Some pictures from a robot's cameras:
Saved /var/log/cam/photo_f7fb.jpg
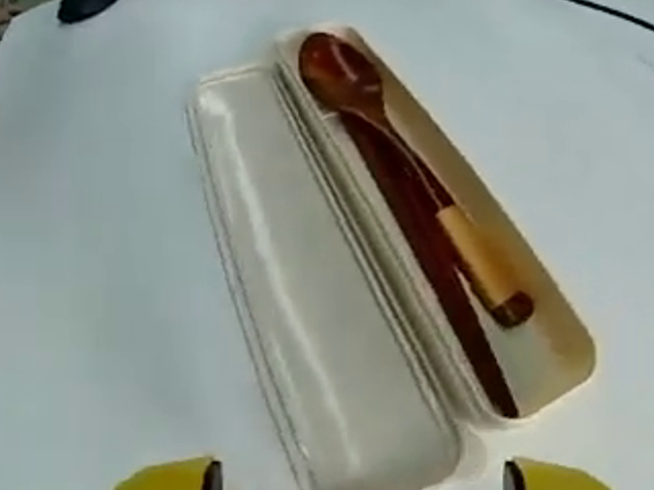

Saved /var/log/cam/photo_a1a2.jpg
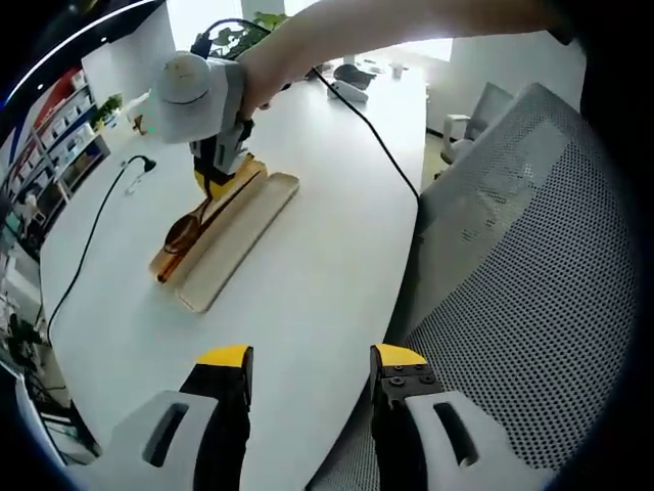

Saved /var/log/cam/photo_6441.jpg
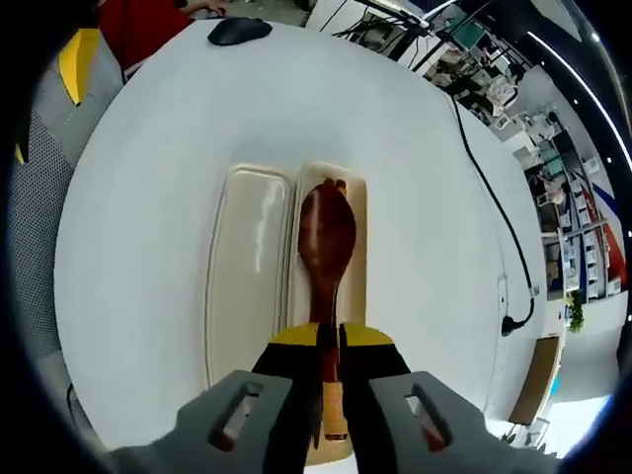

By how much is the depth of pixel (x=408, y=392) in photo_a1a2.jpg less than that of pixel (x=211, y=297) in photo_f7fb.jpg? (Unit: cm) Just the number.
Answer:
10.1
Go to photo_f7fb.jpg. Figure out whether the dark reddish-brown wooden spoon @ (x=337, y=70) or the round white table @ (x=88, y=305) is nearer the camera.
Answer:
round white table
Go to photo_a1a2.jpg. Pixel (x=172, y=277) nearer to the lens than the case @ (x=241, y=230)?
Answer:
yes
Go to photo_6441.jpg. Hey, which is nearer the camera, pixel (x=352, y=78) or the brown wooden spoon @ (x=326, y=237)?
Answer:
brown wooden spoon @ (x=326, y=237)
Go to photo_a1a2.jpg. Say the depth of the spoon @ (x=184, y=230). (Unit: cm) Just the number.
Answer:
22.7
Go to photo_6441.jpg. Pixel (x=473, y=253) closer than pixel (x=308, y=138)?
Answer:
no
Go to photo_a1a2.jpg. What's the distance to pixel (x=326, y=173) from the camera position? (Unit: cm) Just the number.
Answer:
33.9
